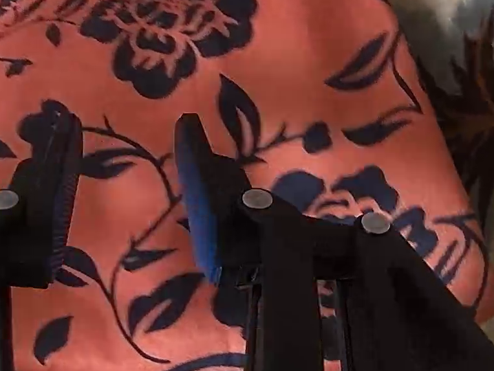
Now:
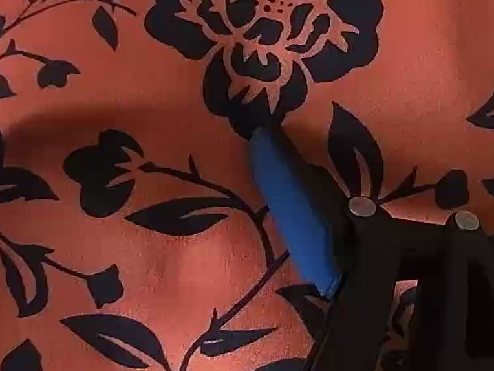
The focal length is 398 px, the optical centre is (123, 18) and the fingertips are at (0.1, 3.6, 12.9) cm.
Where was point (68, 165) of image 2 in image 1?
[21, 130]
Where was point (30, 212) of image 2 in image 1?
out of view
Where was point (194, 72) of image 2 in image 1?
[107, 51]
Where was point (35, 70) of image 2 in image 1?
[5, 68]
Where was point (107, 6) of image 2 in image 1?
[57, 22]
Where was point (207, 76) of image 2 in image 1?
[117, 52]
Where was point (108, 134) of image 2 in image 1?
[48, 103]
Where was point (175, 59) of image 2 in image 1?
[96, 46]
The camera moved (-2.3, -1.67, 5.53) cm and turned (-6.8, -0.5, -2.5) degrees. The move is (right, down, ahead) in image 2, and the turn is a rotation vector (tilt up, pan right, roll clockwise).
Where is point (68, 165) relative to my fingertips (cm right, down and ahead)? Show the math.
In image 1: (21, 130)
Lens distortion: small
With the camera's turn undone = (21, 130) rotated by (6.8, 0.5, 2.5) degrees = (24, 76)
Disparity in y = 76 - 165 = -89 px
Pixels from centre = 76 - 18 = 58 px
Depth = (focal length × move down - pixels from centre × move ahead) / disparity = (398 × (-1.67) - 58 × 5.53) / (-89) = (-664.66 - 320.74) / (-89) = -985.4 / (-89) = 11.1 cm
Right of the camera ≈ -1.6 cm
Down from the camera ≈ 4.3 cm
Offset = (right, down, depth) - fingertips = (-1.6, 4.3, 11.1) - (0.1, 3.6, 12.9) = (-1.7, 0.7, -1.8) cm
Is that point where the fingertips would close? yes
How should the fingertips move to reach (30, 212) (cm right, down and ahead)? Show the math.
In image 1: out of view, so can't triangulate
Depth ≈ 11.3 cm
Right of the camera ≈ -3.0 cm
Down from the camera ≈ 6.1 cm
Offset = (right, down, depth) - fingertips = (-3.0, 6.1, 11.3) - (0.1, 3.6, 12.9) = (-3.1, 2.5, -1.6) cm
Is that point where the fingertips would close? no
